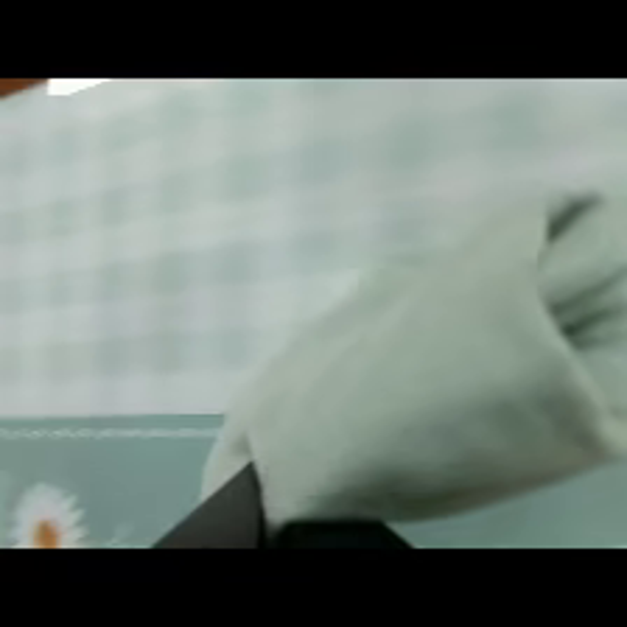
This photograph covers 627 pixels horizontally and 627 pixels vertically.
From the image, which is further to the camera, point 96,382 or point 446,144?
point 96,382

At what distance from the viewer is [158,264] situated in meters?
0.645

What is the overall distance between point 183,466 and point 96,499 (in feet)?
0.420

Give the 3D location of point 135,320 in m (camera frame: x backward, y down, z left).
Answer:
(-0.662, -0.029, 0.141)

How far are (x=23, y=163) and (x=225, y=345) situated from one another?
34.7 cm

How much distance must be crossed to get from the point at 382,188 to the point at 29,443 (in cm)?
49.7

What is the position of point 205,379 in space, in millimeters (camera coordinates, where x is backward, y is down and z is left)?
(-619, 30, 64)

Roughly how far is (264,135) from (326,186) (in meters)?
0.081

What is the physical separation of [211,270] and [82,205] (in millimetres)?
188

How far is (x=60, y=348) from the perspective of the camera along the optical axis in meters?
0.720

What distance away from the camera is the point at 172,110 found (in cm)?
63.3

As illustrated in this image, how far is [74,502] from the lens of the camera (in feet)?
2.338

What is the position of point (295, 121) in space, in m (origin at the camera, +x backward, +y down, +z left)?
(-0.563, -0.199, -0.020)

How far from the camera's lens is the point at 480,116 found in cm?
48.2

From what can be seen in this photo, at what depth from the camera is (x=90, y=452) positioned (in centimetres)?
69.9

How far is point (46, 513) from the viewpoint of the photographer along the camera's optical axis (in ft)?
2.411

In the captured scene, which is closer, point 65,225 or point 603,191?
point 603,191

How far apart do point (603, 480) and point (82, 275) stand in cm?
53.2

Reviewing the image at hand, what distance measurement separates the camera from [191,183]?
0.622m

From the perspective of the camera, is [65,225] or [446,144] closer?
[446,144]

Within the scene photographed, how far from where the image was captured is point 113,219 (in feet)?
2.213
